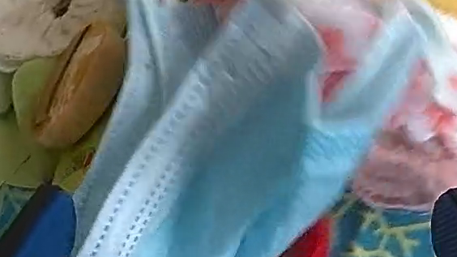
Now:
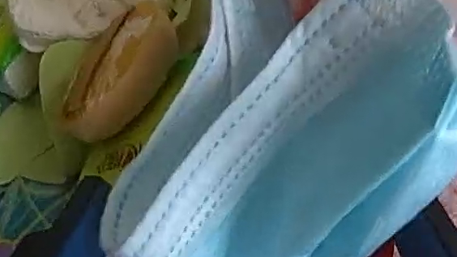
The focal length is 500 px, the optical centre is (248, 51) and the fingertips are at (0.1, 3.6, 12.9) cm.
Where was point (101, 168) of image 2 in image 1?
[67, 171]
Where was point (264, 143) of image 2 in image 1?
[185, 160]
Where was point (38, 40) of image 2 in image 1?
[9, 61]
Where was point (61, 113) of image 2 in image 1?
[31, 126]
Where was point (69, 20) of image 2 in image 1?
[36, 41]
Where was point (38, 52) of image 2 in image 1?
[10, 72]
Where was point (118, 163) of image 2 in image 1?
[81, 165]
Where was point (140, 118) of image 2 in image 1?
[97, 126]
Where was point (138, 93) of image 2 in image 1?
[92, 104]
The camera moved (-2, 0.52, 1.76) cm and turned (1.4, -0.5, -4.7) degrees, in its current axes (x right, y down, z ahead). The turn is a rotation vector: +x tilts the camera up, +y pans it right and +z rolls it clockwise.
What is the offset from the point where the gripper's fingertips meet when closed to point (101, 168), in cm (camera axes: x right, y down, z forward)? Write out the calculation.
Same point in image 1: (67, 171)
Lens distortion: too large to triangulate
Estimated depth ≈ 14.3 cm
Right of the camera ≈ -4.4 cm
Down from the camera ≈ 3.5 cm
From the fingertips = (right, down, depth) − fingertips = (-4.4, 3.5, 14.3) − (0.1, 3.6, 12.9) = (-4.5, -0.1, 1.4) cm
Is that point where the fingertips would close? maybe
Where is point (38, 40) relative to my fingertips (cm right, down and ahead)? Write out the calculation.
Same point in image 1: (9, 61)
Lens distortion: too large to triangulate
Estimated depth ≈ 17.4 cm
Right of the camera ≈ -7.8 cm
Down from the camera ≈ -0.4 cm
From the fingertips = (right, down, depth) − fingertips = (-7.8, -0.4, 17.4) − (0.1, 3.6, 12.9) = (-7.9, -4.0, 4.5) cm
Is that point where the fingertips would close? no
